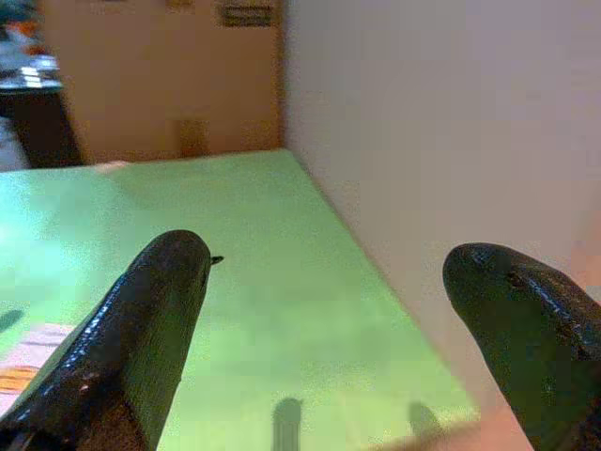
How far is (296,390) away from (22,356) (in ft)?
0.631

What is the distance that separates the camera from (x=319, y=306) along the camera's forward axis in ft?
1.063

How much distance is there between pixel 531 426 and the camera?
0.075 m

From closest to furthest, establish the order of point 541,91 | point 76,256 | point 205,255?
point 205,255, point 541,91, point 76,256

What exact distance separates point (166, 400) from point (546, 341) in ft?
0.235

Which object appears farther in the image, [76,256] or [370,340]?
[76,256]

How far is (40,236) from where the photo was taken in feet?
1.338

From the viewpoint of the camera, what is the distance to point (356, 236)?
407mm

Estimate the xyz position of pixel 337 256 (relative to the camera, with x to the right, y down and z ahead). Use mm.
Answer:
(38, 35, 388)

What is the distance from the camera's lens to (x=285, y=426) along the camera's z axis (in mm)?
235

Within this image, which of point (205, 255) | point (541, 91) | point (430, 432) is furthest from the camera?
point (430, 432)

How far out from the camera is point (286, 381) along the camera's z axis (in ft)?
0.860

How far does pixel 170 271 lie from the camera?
0.078 meters

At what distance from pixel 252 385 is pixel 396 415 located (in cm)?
9.6

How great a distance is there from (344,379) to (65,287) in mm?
251

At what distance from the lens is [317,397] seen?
252 mm

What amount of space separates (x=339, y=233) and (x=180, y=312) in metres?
0.351

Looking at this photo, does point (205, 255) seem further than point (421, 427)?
No

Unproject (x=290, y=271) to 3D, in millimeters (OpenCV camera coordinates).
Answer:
(-9, 47, 364)

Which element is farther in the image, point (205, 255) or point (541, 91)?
point (541, 91)

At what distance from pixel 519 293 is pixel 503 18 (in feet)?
0.571

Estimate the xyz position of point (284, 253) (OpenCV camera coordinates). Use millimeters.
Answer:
(-17, 32, 388)

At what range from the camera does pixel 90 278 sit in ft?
1.138
